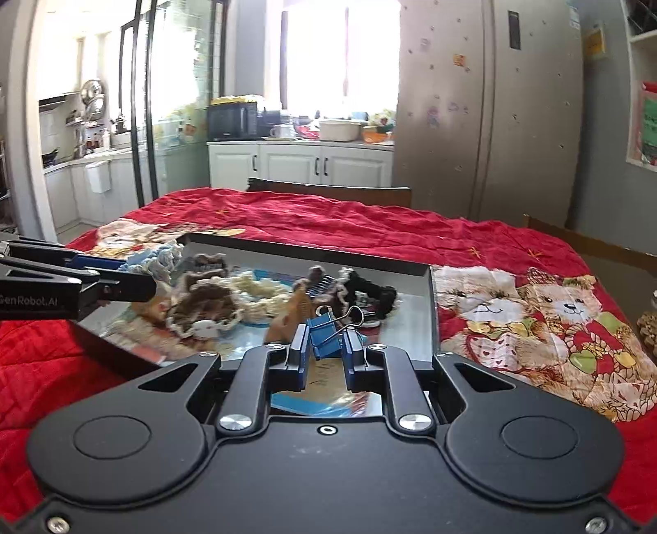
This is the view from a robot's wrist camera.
measured depth of point <472, 65> ... 1.03 m
point <451, 23> z-depth ... 0.97 m
point <157, 103> distance to camera ... 1.65 m
depth at point <274, 144> ... 1.88 m
point <238, 173> distance from lens ... 2.05 m
Euclidean distance point <301, 36> to point <472, 65> ... 1.54 m
